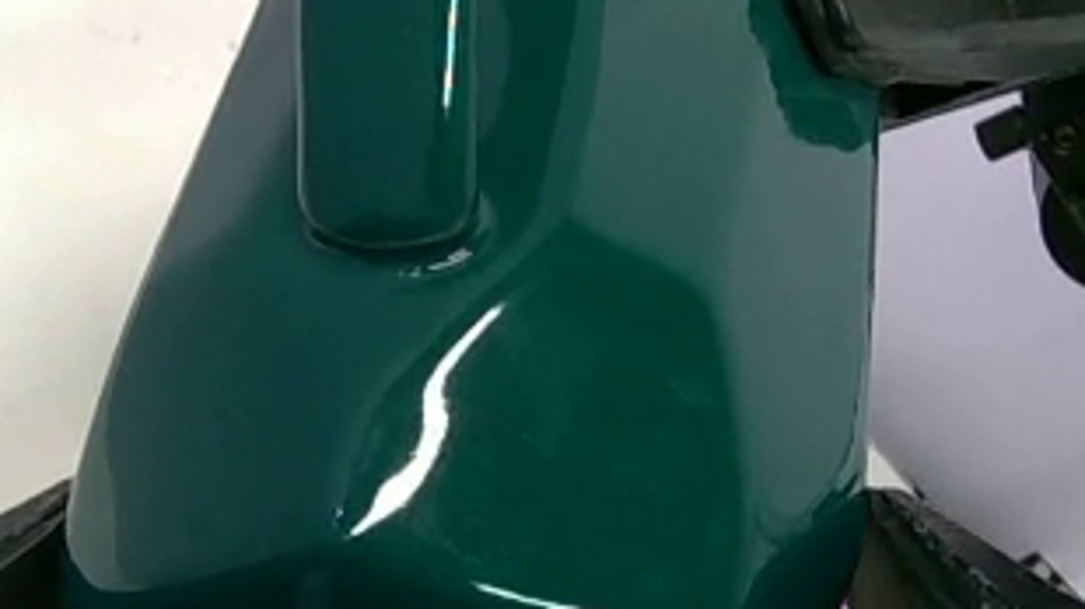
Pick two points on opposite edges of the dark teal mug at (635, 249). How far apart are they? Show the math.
Real size ≈ 6.6 cm
Opposite edges: (207, 130), (867, 314)
Size in pixels = √((867 - 207)² + (314 - 130)²) = 685 px
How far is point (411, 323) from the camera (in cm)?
10.8
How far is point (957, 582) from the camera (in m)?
0.114
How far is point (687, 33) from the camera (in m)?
0.130
